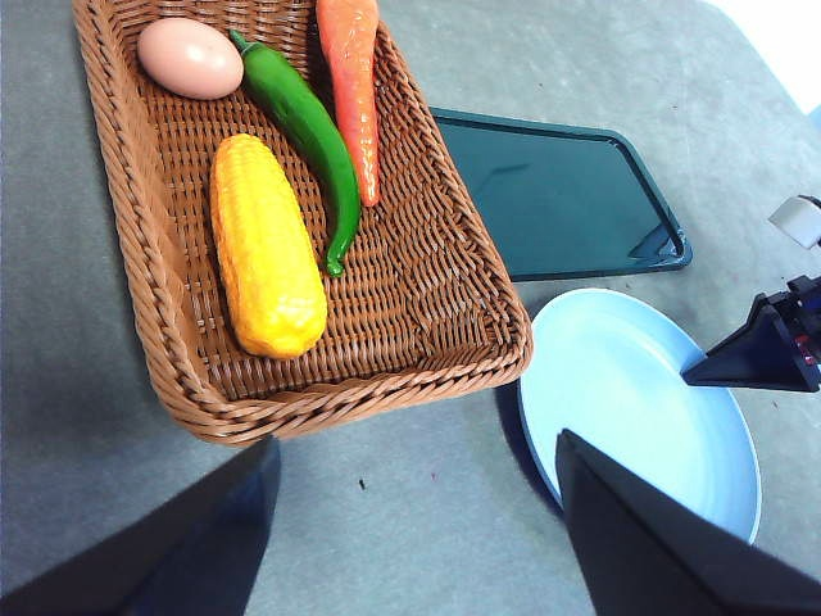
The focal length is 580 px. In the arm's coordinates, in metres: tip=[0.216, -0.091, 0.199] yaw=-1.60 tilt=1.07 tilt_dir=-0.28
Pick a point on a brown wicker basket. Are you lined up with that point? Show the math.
Brown wicker basket: pixel (386, 399)
Going straight down, the gripper lands at: (251, 614)
Gap right in the image ≈ 0.035 m
Gap up in the image ≈ 0.078 m
Image right, in the arm's axes = (cos(yaw), sin(yaw)) = (cos(-1.60), sin(-1.60)) = (-0.029, -1.000)
Image up, in the arm's axes = (-sin(yaw), cos(yaw)) = (1.000, -0.029)
Move = gap right × image right + gap up × image up = 0.035 × (-0.029, -1.000) + 0.078 × (1.000, -0.029) = (0.077, -0.037) m
Goal = tip + move = (0.216, -0.091) + (0.077, -0.037) = (0.293, -0.128) m
Distance to move = √(0.077² + (-0.037)²) = 0.085 m
Lined up (within 0.02 m)? 0.085 ≥ 0.02, so no
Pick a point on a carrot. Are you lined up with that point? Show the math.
Carrot: pixel (353, 90)
Going straight down, the gripper lands at: (251, 614)
Gap right in the image ≈ 0.002 m
Gap up in the image ≈ 0.302 m
Image right, in the arm's axes = (cos(yaw), sin(yaw)) = (cos(-1.60), sin(-1.60)) = (-0.029, -1.000)
Image up, in the arm's axes = (-sin(yaw), cos(yaw)) = (1.000, -0.029)
Move = gap right × image right + gap up × image up = 0.002 × (-0.029, -1.000) + 0.302 × (1.000, -0.029) = (0.302, -0.011) m
Goal = tip + move = (0.216, -0.091) + (0.302, -0.011) = (0.518, -0.102) m
Distance to move = √(0.302² + (-0.011)²) = 0.302 m
Lined up (within 0.02 m)? 0.302 ≥ 0.02, so no
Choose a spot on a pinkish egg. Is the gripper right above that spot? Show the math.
Pinkish egg: pixel (190, 58)
Going straight down, the gripper lands at: (251, 614)
Gap right in the image ≈ -0.097 m
Gap up in the image ≈ 0.287 m
Image right, in the arm's axes = (cos(yaw), sin(yaw)) = (cos(-1.60), sin(-1.60)) = (-0.029, -1.000)
Image up, in the arm's axes = (-sin(yaw), cos(yaw)) = (1.000, -0.029)
Move = gap right × image right + gap up × image up = -0.097 × (-0.029, -1.000) + 0.287 × (1.000, -0.029) = (0.290, 0.089) m
Goal = tip + move = (0.216, -0.091) + (0.290, 0.089) = (0.506, -0.002) m
Distance to move = √(0.290² + 0.089²) = 0.303 m
Lined up (within 0.02 m)? 0.303 ≥ 0.02, so no
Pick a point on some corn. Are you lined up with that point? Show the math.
Corn: pixel (267, 245)
Going straight down, the gripper lands at: (251, 614)
Gap right in the image ≈ -0.031 m (as if seen from straight overhead; perspective puts the point's pixel right of the landing spot)
Gap up in the image ≈ 0.150 m
Image right, in the arm's axes = (cos(yaw), sin(yaw)) = (cos(-1.60), sin(-1.60)) = (-0.029, -1.000)
Image up, in the arm's axes = (-sin(yaw), cos(yaw)) = (1.000, -0.029)
Move = gap right × image right + gap up × image up = -0.031 × (-0.029, -1.000) + 0.150 × (1.000, -0.029) = (0.151, 0.027) m
Goal = tip + move = (0.216, -0.091) + (0.151, 0.027) = (0.367, -0.064) m
Distance to move = √(0.151² + 0.027²) = 0.153 m
Lined up (within 0.02 m)? 0.153 ≥ 0.02, so no
